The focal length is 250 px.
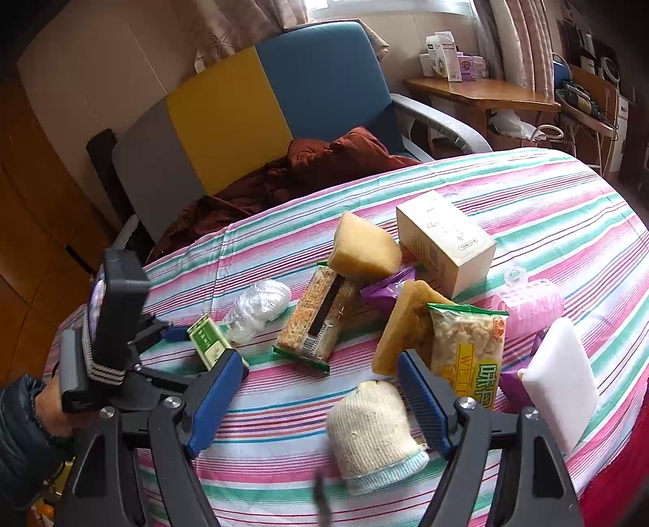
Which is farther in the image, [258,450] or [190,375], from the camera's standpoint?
[190,375]

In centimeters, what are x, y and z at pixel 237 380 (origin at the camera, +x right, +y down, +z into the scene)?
(-3.6, 4.2, 10.0)

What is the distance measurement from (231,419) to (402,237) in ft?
0.837

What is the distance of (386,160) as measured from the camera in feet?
1.217

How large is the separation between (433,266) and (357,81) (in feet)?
2.508

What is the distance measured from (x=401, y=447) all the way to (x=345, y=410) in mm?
45

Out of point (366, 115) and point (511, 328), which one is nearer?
point (511, 328)

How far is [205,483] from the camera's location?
0.161 metres

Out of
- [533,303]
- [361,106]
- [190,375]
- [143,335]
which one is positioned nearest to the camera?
[533,303]

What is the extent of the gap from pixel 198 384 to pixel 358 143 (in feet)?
1.378

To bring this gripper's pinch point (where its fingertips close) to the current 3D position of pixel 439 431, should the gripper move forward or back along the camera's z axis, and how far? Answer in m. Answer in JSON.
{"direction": "back", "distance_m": 0.066}

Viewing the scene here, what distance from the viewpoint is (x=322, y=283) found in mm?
248

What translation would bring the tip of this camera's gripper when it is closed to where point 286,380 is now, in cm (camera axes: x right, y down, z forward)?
(-3.0, 5.1, 8.3)

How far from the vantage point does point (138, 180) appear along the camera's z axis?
76.6 centimetres

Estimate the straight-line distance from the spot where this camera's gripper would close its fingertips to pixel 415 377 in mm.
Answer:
54

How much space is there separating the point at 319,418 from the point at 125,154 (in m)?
1.146

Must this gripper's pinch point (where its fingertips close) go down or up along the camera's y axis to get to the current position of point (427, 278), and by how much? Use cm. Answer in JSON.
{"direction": "up", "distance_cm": 4.2}

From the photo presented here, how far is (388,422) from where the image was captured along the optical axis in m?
0.135

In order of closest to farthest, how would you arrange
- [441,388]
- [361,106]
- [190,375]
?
[441,388] < [190,375] < [361,106]

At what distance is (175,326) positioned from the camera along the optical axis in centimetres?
24.1

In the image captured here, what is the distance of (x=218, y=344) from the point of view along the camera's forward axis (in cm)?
22.2

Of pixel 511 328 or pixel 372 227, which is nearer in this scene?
pixel 511 328

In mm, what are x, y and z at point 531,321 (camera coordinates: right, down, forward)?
(169, 30, 143)

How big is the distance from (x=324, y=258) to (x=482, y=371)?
0.681ft

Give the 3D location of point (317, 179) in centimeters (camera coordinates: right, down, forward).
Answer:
(-0.2, -20.6, 46.2)

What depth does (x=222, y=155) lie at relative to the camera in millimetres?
749

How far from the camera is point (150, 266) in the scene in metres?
0.440
